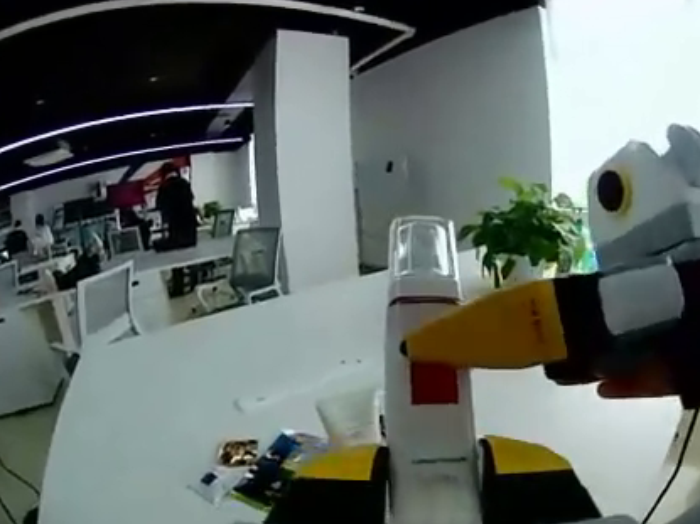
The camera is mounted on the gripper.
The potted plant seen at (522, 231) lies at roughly 0.9 meters from the camera.
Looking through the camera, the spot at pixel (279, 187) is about 2.9 meters away.
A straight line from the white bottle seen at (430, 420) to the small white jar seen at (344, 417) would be 0.2 meters long.
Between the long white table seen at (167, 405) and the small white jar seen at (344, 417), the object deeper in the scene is the long white table.
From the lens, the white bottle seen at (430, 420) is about 0.1 meters away.
